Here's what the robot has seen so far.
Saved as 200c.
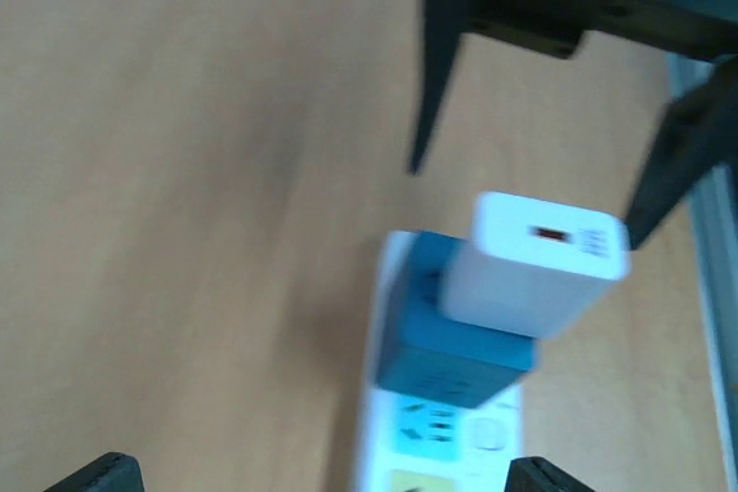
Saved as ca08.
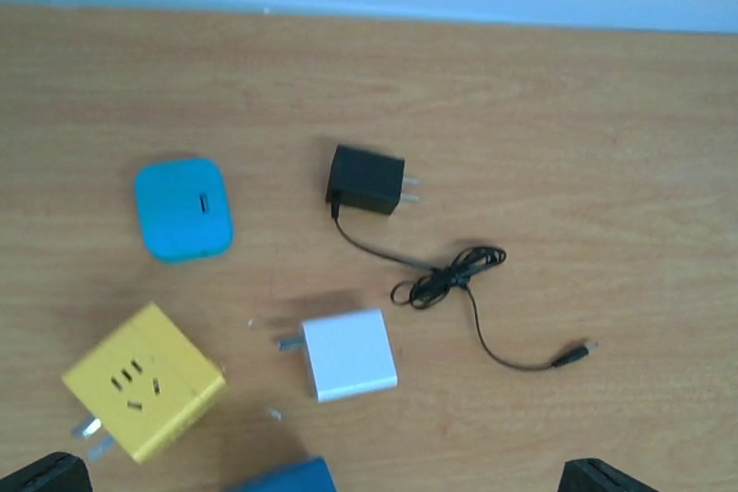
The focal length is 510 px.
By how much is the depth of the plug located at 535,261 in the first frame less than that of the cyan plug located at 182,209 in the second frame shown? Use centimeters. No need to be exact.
15
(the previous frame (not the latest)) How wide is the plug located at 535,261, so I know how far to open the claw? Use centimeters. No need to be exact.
5
